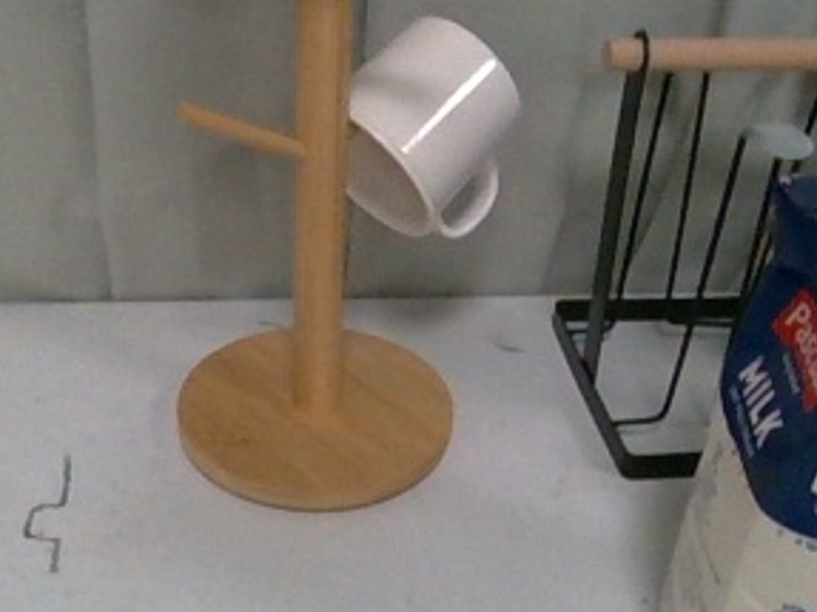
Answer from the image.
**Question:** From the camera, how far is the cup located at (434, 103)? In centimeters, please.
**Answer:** ~46cm

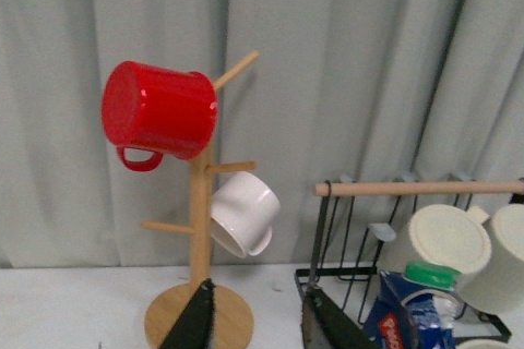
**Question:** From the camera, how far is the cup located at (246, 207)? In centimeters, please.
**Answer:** ~44cm

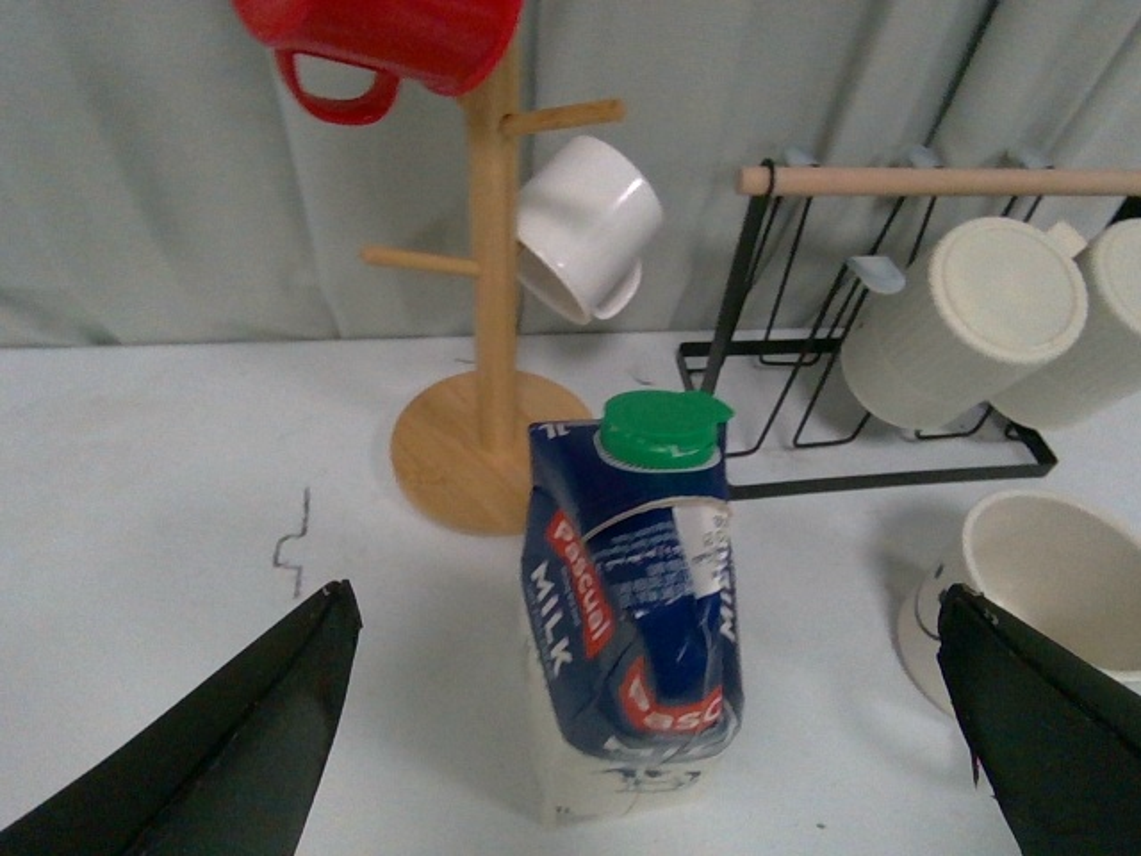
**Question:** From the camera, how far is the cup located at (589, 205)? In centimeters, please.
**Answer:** ~33cm

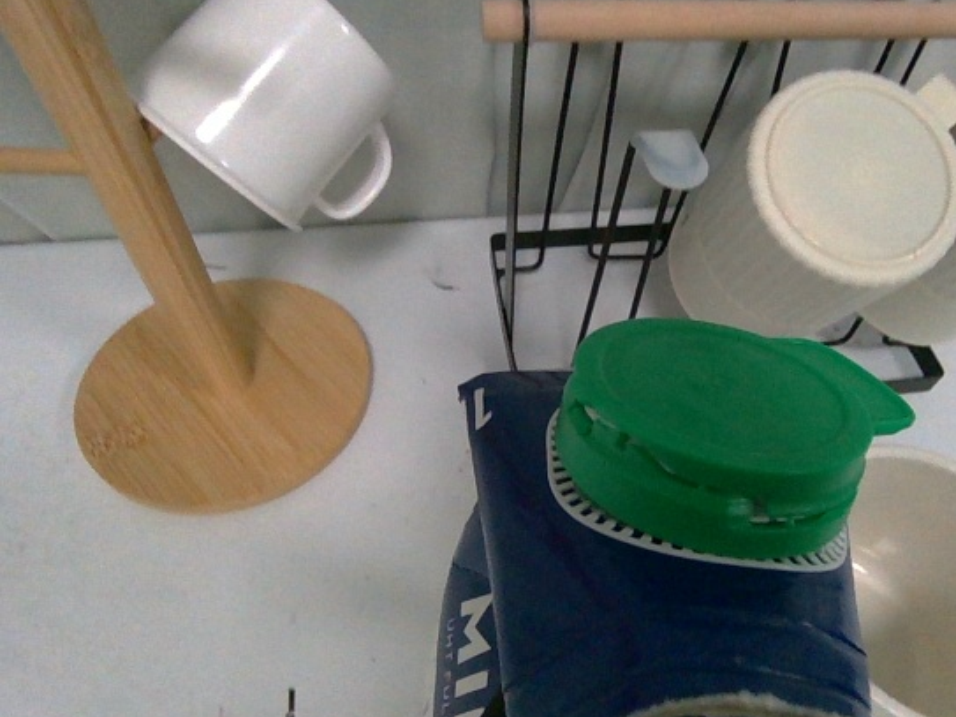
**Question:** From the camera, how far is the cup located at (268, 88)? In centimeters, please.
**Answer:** ~22cm

